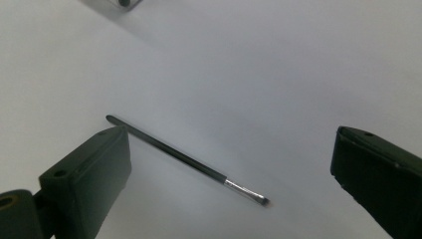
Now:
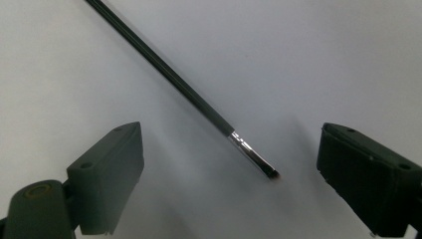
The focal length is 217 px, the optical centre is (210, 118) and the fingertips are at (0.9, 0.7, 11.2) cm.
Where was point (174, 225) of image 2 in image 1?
out of view
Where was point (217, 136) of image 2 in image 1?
[212, 183]
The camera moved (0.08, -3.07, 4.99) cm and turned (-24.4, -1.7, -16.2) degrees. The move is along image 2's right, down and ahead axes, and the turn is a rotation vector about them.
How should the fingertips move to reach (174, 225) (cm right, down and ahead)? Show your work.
In image 1: out of view, so can't triangulate
Depth by eye ~ 12.5 cm
Right of the camera = (x - centre x) * depth / focal length = (174 - 210) * 12.5 / 217 = -2.1 cm
Down from the camera = (y - centre y) * depth / focal length = (225 - 118) * 12.5 / 217 = 6.2 cm
From the fingertips = (right, down, depth) - fingertips = (-2.1, 6.2, 12.5) - (0.9, 0.7, 11.2) = (-3.0, 5.5, 1.3) cm
Between the fingers? no
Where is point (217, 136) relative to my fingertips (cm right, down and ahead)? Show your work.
In image 1: (212, 183)
Lens distortion: small
With the camera's turn undone = (212, 183) rotated by (24.4, 1.7, 16.2) degrees = (214, 89)
Parallax in y = 89 - 136 = -47 px
Pixels from centre = 89 - 118 = -29 px
Depth = (focal length * move down - pixels from centre * move ahead) / parallax = (217 * (-3.07) - (-29) * 4.99) / (-47) = (-666.19 - (-144.71)) / (-47) = -521.48 / (-47) = 11.1 cm
Right of the camera = (x - centre x) * depth / focal length = (217 - 210) * 11.1 / 217 = 0.4 cm
Down from the camera = (y - centre y) * depth / focal length = (136 - 118) * 11.1 / 217 = 0.9 cm
From the fingertips = (right, down, depth) - fingertips = (0.4, 0.9, 11.1) - (0.9, 0.7, 11.2) = (-0.5, 0.2, -0.1) cm
Between the fingers? yes
